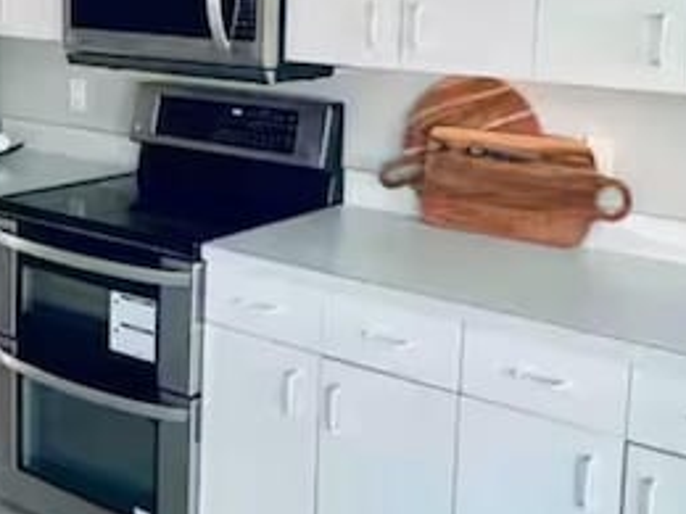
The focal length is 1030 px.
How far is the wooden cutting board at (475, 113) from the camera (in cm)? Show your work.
Edges: (401, 140), (541, 122)
Actual span: about 36.8 cm
Apparent span = sqrt((541 - 401)^2 + (140 - 122)^2) = 141 px
Depth = focal length * actual span / apparent span = 1030 * 36.8 / 141 = 268.8 cm
